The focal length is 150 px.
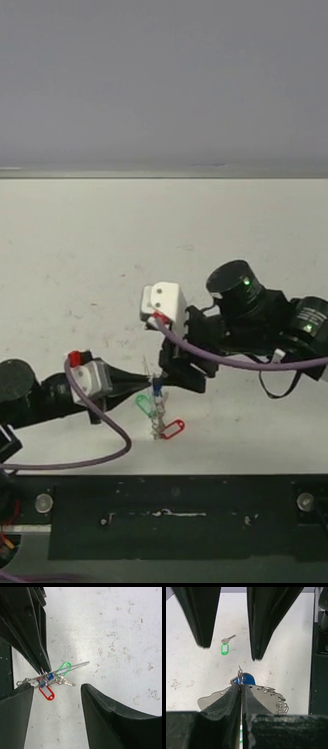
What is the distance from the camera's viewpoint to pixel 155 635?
1.360 feet

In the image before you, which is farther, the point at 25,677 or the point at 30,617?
the point at 25,677

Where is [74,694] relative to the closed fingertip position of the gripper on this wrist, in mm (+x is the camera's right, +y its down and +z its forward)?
(8, 47, 221)

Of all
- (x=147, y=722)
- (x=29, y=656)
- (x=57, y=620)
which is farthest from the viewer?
(x=57, y=620)

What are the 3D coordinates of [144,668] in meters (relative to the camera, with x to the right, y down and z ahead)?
(0.161, 0.001, 0.402)

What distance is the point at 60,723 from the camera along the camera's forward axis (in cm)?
35.7

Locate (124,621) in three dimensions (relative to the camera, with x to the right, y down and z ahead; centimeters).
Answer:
(11.3, -12.3, 40.5)

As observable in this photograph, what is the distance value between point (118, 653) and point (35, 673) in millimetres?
220

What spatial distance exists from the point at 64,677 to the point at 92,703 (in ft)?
0.89

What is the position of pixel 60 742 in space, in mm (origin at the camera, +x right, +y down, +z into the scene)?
(-51, 181, 354)

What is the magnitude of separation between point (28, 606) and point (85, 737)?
13.21 inches

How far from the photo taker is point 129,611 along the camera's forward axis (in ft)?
1.34

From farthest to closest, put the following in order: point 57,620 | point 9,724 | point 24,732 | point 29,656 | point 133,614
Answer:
point 133,614 → point 57,620 → point 29,656 → point 24,732 → point 9,724

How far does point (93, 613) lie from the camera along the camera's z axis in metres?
0.39

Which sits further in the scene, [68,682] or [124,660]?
[124,660]

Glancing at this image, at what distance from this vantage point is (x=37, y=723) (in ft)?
1.15

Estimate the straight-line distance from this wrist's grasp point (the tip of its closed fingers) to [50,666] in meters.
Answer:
0.04

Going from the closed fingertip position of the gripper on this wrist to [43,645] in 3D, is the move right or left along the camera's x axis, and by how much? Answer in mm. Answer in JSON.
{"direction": "left", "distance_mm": 20}

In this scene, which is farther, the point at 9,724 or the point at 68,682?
the point at 68,682

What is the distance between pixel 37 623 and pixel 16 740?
11.6 cm

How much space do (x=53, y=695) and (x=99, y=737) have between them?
11.16 inches

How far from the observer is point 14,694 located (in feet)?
0.33

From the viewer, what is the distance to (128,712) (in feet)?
0.25

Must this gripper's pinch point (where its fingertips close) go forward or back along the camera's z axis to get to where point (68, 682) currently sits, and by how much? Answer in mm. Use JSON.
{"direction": "forward", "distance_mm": 220}

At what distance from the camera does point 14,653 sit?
353 millimetres

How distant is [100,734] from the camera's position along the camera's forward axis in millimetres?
88

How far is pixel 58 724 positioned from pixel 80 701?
7.9 cm
